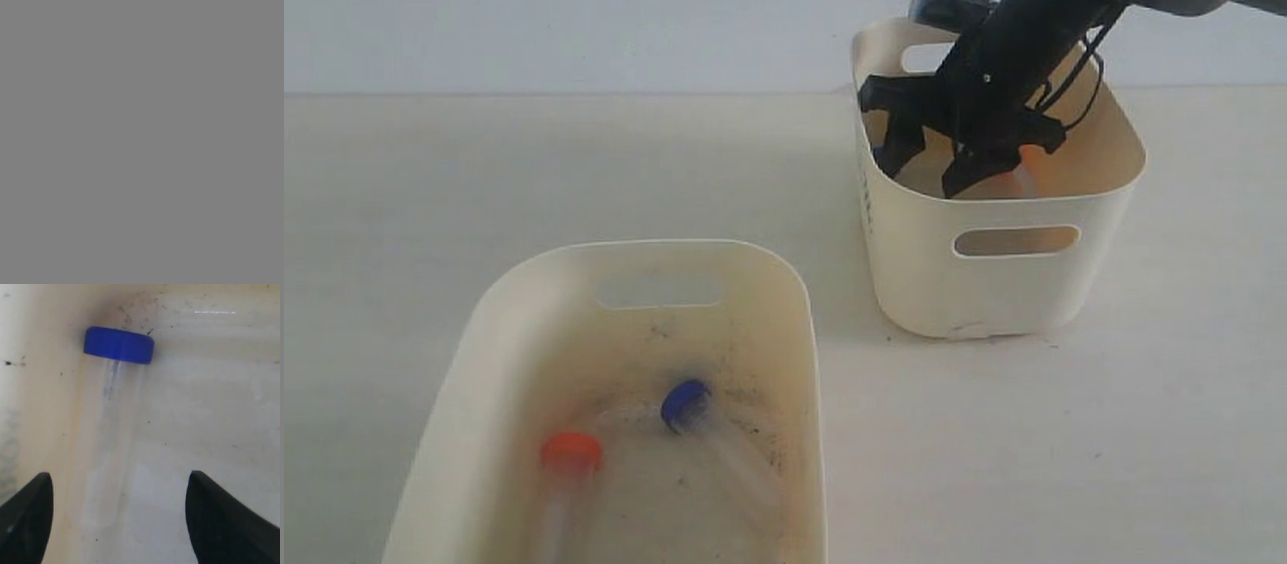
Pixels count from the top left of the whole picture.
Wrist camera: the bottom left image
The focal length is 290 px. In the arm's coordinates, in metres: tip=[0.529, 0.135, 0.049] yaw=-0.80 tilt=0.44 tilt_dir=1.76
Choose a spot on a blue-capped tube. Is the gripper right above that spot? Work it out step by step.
Blue-capped tube: at (113, 421)
Going straight down, the gripper lands at: (149, 463)
Gap right in the picture: about -0.021 m
Gap up in the picture: about 0.022 m
Picture right, in the arm's axes = (cos(yaw), sin(yaw)) = (cos(-0.80), sin(-0.80)) = (0.697, -0.717)
Picture up, in the arm's axes = (-sin(yaw), cos(yaw)) = (0.717, 0.697)
Move = gap right * picture right + gap up * picture up = -0.021 * (0.697, -0.717) + 0.022 * (0.717, 0.697) = (0.001, 0.030) m
Target = tip + move = (0.529, 0.135) + (0.001, 0.030) = (0.530, 0.165) m
Distance to move = sqrt(0.001^2 + 0.030^2) = 0.030 m
Lined up (within 0.02 m)? 0.030 >= 0.02, so no
